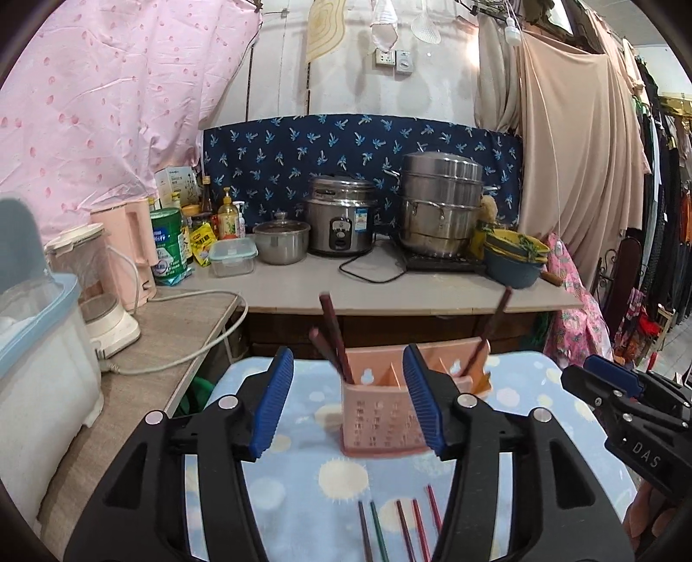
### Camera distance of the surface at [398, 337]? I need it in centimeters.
Roughly 75.2 centimeters.

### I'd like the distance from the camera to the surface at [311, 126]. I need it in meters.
Roughly 0.942 meters.

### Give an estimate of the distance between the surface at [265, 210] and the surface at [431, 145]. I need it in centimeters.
Roughly 78.4 centimeters.

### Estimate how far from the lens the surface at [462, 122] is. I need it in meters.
Roughly 1.042 meters.

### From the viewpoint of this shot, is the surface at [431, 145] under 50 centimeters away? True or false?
False.

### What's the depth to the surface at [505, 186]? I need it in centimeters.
Roughly 96.2 centimeters.

